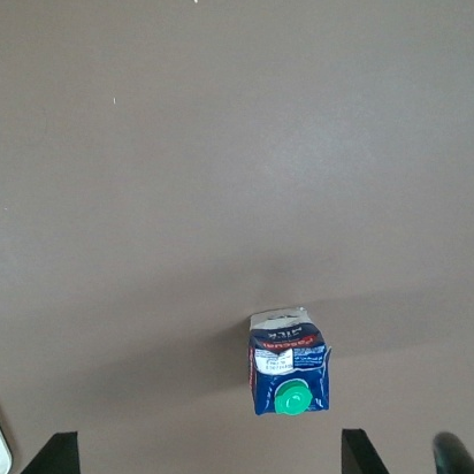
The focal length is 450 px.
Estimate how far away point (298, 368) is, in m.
0.397
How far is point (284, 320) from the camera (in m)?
0.508
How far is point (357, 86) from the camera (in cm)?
54.4
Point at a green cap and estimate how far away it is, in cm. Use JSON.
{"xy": [295, 397], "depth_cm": 39.9}
